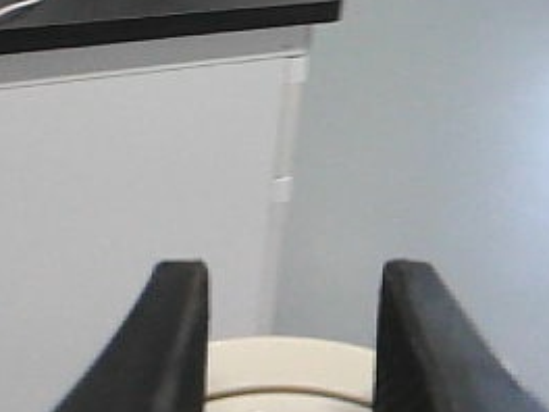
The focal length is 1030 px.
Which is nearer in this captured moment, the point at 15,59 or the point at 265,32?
the point at 15,59

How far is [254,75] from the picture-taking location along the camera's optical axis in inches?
40.73

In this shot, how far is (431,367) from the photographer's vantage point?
0.095m

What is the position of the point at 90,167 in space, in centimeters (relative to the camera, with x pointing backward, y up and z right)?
(-101.7, 3.8, -18.1)

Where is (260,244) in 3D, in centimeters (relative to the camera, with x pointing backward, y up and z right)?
(-117.0, -4.3, -1.5)

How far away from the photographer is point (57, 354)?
1.135m

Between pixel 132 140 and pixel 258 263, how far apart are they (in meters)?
0.244

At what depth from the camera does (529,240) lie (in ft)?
6.706

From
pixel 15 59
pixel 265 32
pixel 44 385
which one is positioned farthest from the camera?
pixel 44 385

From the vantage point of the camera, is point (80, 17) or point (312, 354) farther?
point (80, 17)

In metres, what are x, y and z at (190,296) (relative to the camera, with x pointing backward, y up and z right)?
(-0.116, -0.010, -0.009)

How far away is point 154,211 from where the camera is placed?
1.080 metres

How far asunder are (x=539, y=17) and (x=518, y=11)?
69 millimetres

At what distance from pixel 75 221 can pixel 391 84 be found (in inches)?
64.35

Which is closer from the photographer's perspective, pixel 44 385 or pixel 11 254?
pixel 11 254

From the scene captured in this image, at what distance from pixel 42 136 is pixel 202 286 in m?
0.885

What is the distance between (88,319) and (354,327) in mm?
743

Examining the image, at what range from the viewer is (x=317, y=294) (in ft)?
6.063

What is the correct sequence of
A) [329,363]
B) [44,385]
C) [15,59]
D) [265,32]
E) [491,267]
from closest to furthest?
[329,363], [15,59], [265,32], [44,385], [491,267]

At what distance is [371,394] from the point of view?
124 mm

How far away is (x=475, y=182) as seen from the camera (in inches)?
87.15

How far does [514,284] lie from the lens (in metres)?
1.919

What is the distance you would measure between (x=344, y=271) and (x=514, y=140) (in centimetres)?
69.8
